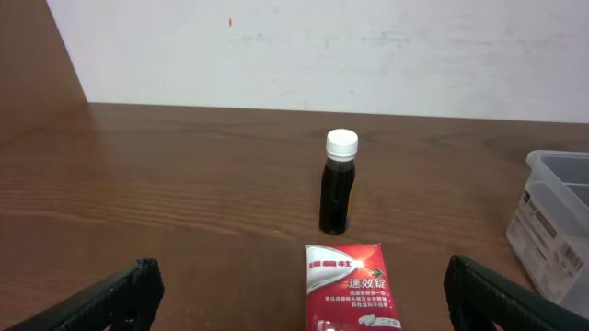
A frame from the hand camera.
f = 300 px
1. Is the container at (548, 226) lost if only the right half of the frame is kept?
no
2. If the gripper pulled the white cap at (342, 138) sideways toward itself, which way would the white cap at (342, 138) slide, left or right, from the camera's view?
left
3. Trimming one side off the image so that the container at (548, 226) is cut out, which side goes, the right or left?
right
